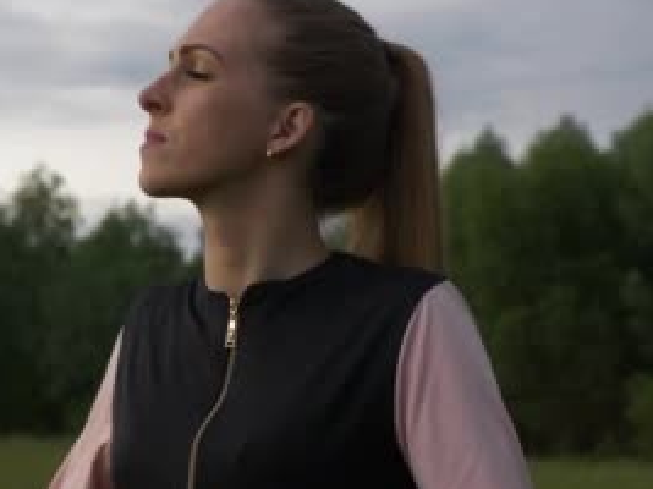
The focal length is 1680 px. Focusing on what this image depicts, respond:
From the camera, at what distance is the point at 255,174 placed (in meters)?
2.65

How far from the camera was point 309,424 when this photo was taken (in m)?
2.45

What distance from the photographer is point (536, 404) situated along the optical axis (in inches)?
2053

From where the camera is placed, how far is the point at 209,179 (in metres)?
2.61

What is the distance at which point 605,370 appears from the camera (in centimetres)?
5202

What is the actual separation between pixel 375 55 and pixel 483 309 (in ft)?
172

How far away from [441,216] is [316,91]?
31 centimetres

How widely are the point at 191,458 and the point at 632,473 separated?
2996cm

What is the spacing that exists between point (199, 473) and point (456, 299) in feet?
1.52

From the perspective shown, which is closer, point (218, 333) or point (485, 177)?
point (218, 333)

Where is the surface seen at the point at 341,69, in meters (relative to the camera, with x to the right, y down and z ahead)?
(0.02, -0.28, 2.68)

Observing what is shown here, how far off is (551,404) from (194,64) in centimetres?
5016

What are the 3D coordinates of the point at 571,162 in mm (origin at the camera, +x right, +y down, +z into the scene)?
(8008, -2687, 55245)

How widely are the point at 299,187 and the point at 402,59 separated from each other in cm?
30

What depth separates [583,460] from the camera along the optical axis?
135 feet

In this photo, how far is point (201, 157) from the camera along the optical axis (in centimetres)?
261

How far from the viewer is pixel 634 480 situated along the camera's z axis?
28021 mm

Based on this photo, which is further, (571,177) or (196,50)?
(571,177)

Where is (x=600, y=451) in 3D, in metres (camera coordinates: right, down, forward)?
(8.04, 6.07, 49.61)

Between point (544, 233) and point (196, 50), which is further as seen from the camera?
point (544, 233)

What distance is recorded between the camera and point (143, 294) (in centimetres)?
297
